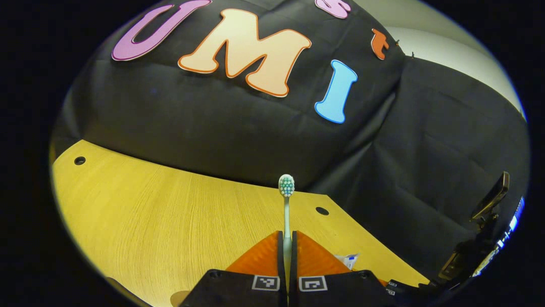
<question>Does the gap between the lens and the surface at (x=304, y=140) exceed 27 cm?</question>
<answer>Yes.</answer>
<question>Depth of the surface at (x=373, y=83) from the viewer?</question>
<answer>60 cm.</answer>
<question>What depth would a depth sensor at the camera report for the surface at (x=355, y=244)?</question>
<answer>37 cm.</answer>
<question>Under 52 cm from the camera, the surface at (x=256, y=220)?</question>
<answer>Yes.</answer>
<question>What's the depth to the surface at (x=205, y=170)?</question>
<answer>51 cm.</answer>
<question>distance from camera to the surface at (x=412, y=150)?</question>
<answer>52 cm.</answer>
